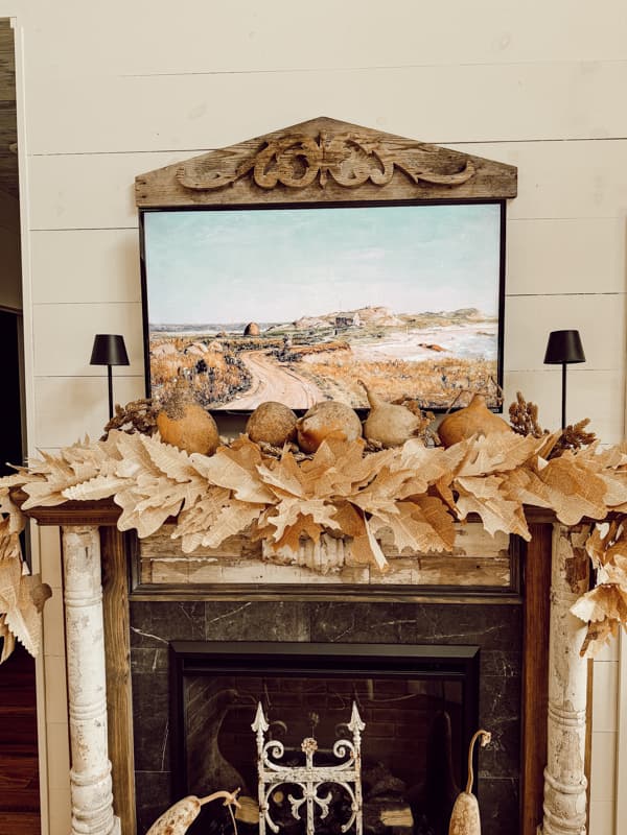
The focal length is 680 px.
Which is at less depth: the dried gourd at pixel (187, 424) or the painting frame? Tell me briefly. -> The nearer one is the dried gourd.
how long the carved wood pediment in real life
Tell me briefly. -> It's 1.07 meters long.
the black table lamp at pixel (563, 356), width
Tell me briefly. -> 0.10 meters
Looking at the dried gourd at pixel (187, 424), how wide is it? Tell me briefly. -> That'd be about 0.17 meters.
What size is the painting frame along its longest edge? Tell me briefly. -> It comes to about 1.03 meters.
